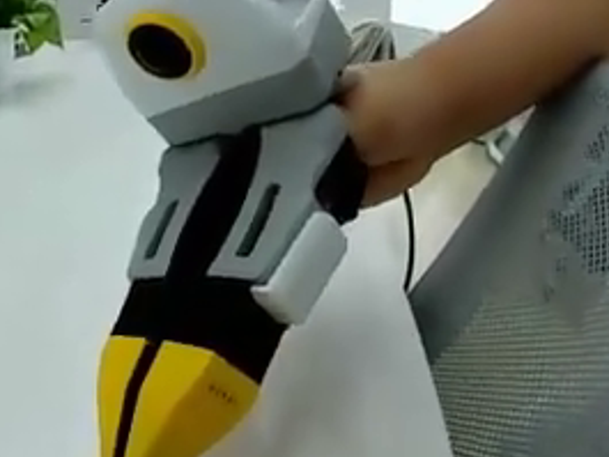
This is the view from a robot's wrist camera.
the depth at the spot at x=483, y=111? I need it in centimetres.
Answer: 22.9 centimetres
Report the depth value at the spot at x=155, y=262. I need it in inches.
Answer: 6.4 inches
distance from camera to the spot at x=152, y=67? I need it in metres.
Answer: 0.154 metres
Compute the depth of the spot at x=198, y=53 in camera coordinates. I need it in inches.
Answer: 5.8 inches
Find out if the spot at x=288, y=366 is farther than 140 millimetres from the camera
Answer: Yes
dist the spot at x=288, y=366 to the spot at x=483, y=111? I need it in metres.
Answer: 0.159 metres
